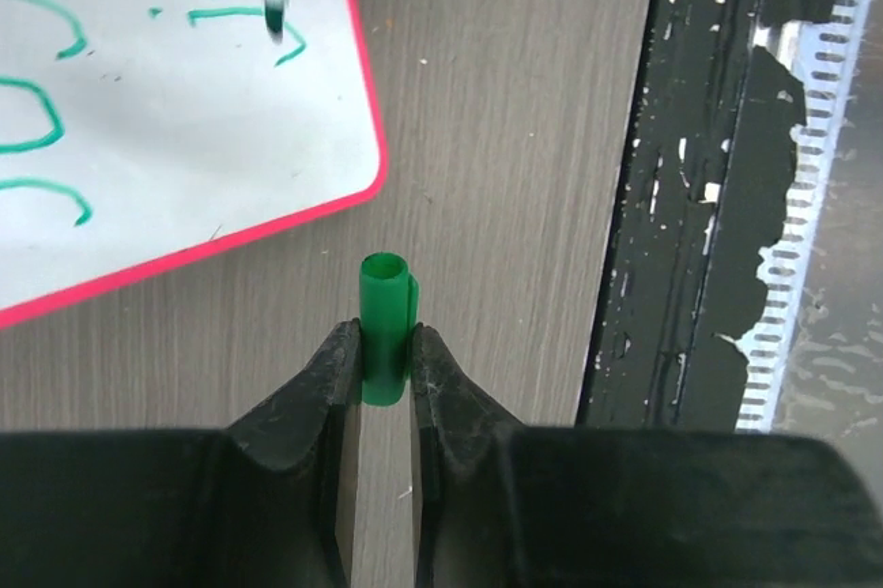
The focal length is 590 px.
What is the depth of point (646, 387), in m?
0.385
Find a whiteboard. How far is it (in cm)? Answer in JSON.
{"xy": [80, 132], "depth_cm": 21.1}
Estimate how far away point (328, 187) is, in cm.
30.1
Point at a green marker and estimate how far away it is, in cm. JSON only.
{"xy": [389, 289], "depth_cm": 12.8}
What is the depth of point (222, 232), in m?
0.254
